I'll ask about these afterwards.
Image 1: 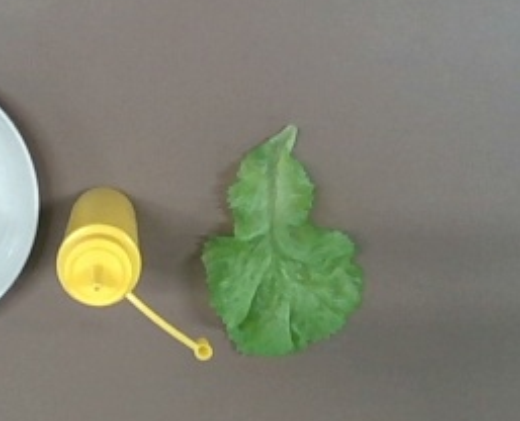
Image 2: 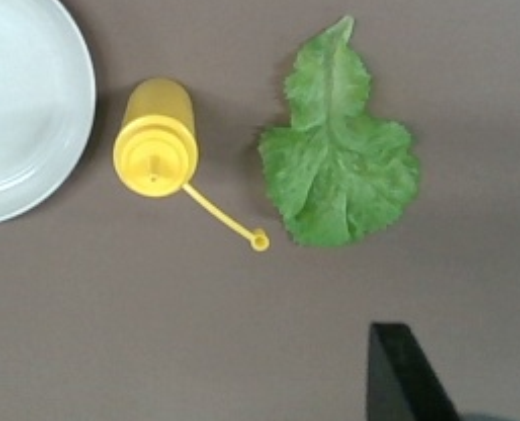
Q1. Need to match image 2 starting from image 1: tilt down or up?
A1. down

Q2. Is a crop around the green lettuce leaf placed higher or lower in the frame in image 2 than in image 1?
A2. higher

